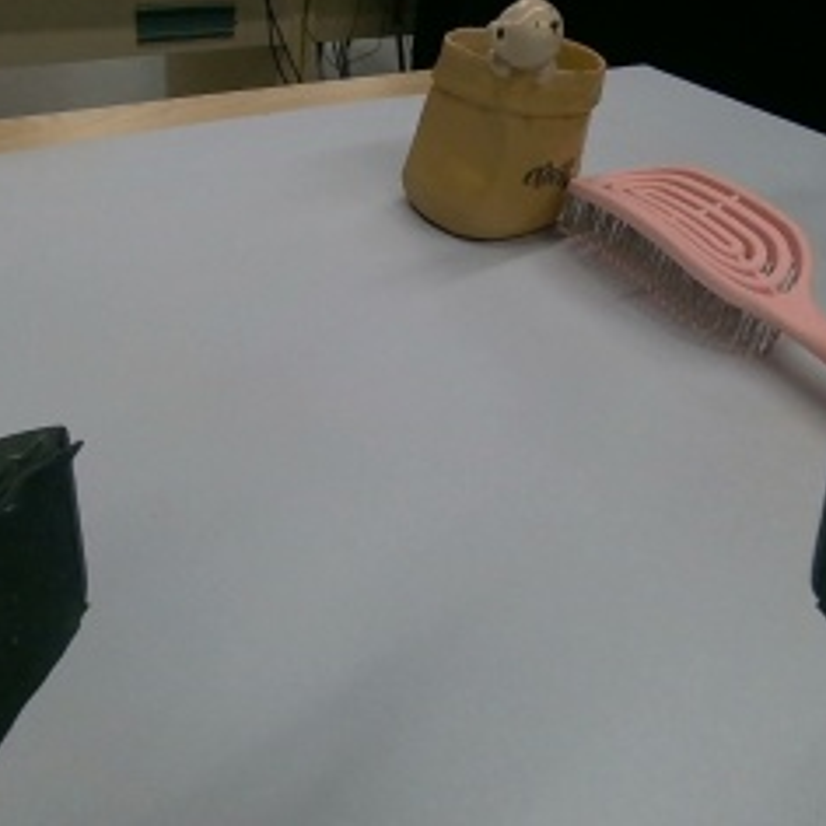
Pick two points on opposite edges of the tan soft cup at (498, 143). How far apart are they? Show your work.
Physical span ~ 7.1 cm
Edges: (470, 234), (521, 70)
Span in the image = sqrt((521 - 470)**2 + (234 - 70)**2) = 172 px
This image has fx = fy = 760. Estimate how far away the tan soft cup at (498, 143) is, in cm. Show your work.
Distance = focal length * physical span / span in the image = 760 * 7.1 / 172 = 31.4 cm
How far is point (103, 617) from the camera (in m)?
0.178
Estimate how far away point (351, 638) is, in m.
0.182
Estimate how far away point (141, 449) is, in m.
0.222
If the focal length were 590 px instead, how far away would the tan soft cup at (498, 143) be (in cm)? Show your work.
Distance = focal length * physical span / span in the image = 590 * 7.1 / 172 = 24.4 cm
